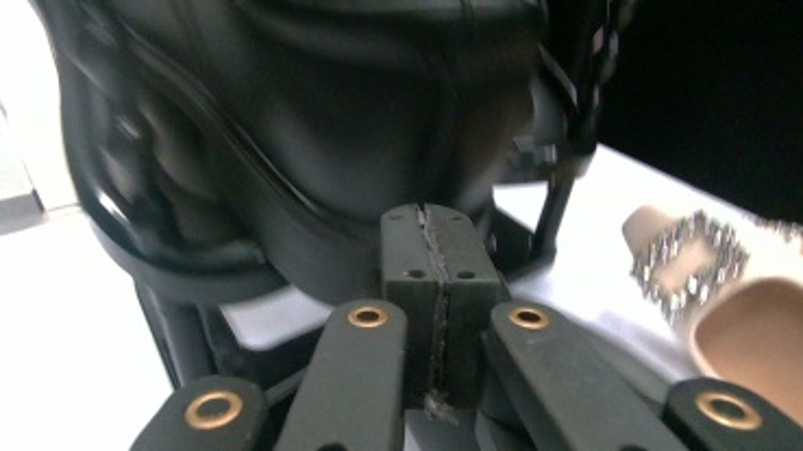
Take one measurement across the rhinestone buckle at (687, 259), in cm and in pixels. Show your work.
True size ≈ 4.2 cm
Edges: (664, 230), (714, 293)
Apparent size = sqrt((714 - 664)^2 + (293 - 230)^2) = 80 px
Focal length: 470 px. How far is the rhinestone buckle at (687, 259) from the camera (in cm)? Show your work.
Depth = focal length * true size / apparent size = 470 * 4.2 / 80 = 24.7 cm
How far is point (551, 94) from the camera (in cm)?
30.2
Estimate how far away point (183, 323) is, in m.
0.196
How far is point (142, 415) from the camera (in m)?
0.237
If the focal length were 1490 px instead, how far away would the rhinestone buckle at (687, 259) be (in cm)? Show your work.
Depth = focal length * true size / apparent size = 1490 * 4.2 / 80 = 78.2 cm
